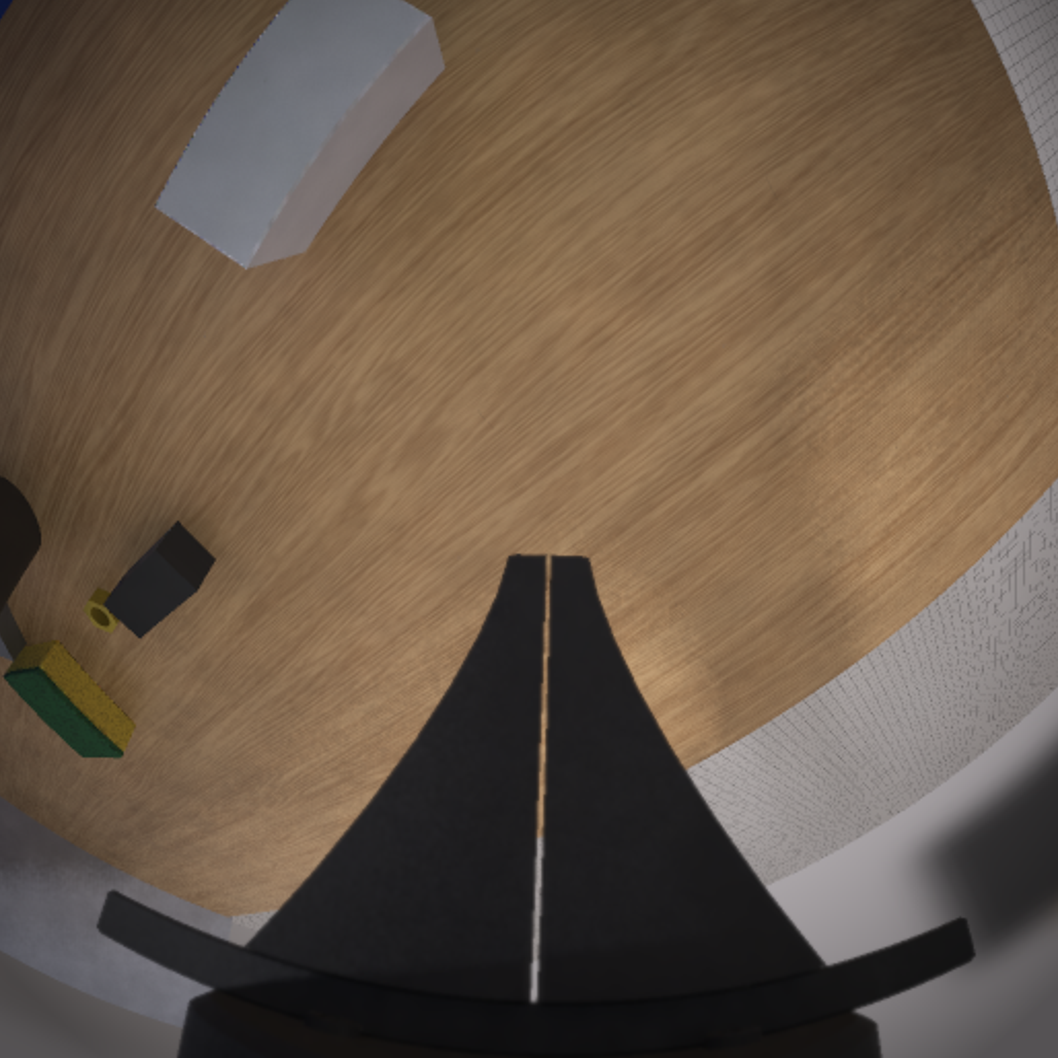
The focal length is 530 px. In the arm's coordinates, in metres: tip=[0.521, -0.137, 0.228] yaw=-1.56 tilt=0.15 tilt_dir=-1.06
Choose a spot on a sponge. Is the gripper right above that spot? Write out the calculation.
Sponge: at (71, 700)
Going straight down, the gripper lands at: (509, 354)
Error right in the picture ~ -0.355 m
Error up in the picture ~ -0.223 m
Picture right, in the arm's axes = (cos(yaw), sin(yaw)) = (cos(-1.56), sin(-1.56)) = (0.011, -1.000)
Picture up, in the arm's axes = (-sin(yaw), cos(yaw)) = (1.000, 0.011)
Move = error right * picture right + error up * picture up = -0.355 * (0.011, -1.000) + (-0.223) * (1.000, 0.011) = (-0.227, 0.353) m
Target = tip + move = (0.521, -0.137) + (-0.227, 0.353) = (0.294, 0.216) m
Distance to move = sqrt((-0.227)**2 + 0.353**2) = 0.420 m
Lined up (within 0.02 m)? 0.420 >= 0.02, so no
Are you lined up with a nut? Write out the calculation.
Nut: at (97, 614)
Going straight down, the gripper lands at: (509, 354)
Error right in the picture ~ -0.286 m
Error up in the picture ~ -0.147 m
Picture right, in the arm's axes = (cos(yaw), sin(yaw)) = (cos(-1.56), sin(-1.56)) = (0.011, -1.000)
Picture up, in the arm's axes = (-sin(yaw), cos(yaw)) = (1.000, 0.011)
Move = error right * picture right + error up * picture up = -0.286 * (0.011, -1.000) + (-0.147) * (1.000, 0.011) = (-0.150, 0.284) m
Target = tip + move = (0.521, -0.137) + (-0.150, 0.284) = (0.371, 0.147) m
Distance to move = sqrt((-0.150)**2 + 0.284**2) = 0.321 m
Lined up (within 0.02 m)? 0.321 >= 0.02, so no
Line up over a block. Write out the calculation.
Block: at (301, 116)
Going straight down, the gripper lands at: (509, 354)
Error right in the picture ~ -0.063 m
Error up in the picture ~ 0.096 m
Picture right, in the arm's axes = (cos(yaw), sin(yaw)) = (cos(-1.56), sin(-1.56)) = (0.011, -1.000)
Picture up, in the arm's axes = (-sin(yaw), cos(yaw)) = (1.000, 0.011)
Move = error right * picture right + error up * picture up = -0.063 * (0.011, -1.000) + 0.096 * (1.000, 0.011) = (0.095, 0.064) m
Target = tip + move = (0.521, -0.137) + (0.095, 0.064) = (0.616, -0.073) m
Distance to move = sqrt(0.095**2 + 0.064**2) = 0.115 m
Already lined up (within 0.02 m)? 0.115 >= 0.02, so no
